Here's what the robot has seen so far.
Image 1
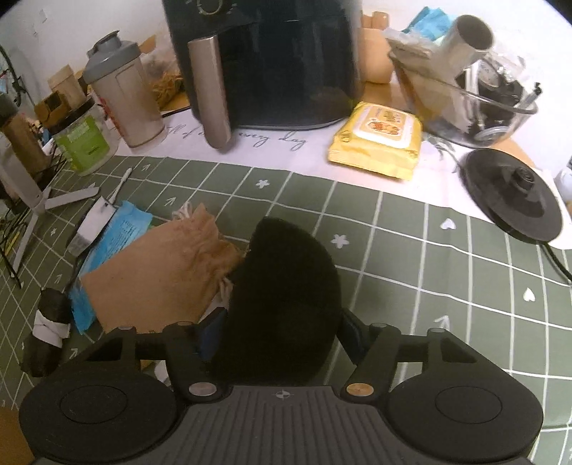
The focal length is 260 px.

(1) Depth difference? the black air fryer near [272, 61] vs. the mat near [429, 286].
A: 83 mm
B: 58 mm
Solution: B
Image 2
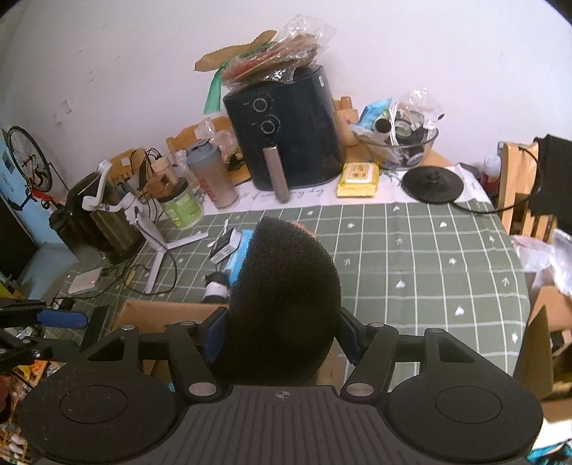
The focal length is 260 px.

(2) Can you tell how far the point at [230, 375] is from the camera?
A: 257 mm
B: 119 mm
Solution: B
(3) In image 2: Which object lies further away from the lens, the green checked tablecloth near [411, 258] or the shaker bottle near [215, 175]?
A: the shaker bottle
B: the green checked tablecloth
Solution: A
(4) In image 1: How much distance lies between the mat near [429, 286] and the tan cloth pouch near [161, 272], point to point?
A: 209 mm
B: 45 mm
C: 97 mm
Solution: A
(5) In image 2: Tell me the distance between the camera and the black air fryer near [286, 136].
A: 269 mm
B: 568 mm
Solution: B
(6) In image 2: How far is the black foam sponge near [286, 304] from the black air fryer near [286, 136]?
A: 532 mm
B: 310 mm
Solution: A
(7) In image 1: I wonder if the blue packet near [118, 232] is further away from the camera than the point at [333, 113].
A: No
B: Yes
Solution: A
